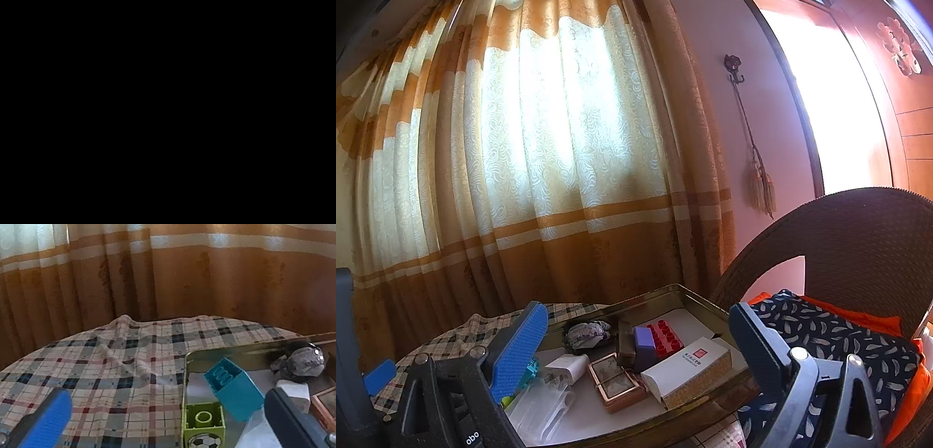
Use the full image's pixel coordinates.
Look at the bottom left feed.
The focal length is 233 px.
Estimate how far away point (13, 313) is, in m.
0.972
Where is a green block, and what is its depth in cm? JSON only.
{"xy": [205, 432], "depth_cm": 16.3}
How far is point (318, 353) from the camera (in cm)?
21.8
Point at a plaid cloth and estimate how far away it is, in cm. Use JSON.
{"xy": [105, 367], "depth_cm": 33.6}
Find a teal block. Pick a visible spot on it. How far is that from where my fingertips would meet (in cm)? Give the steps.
Where the fingertips would meet: pixel (167, 384), depth ~ 13.1 cm
Teal block: pixel (235, 390), depth ~ 18.3 cm
Ahead = object depth - fingertip depth = 18.3 - 13.1 = 5.2 cm
Right of the fingertips ~ 5.7 cm
Down from the fingertips ~ 2.1 cm
Distance = sqrt(ahead**2 + right**2 + down**2) = sqrt(5.2**2 + 5.7**2 + 2.1**2) = 8.0 cm
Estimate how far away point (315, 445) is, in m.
0.060
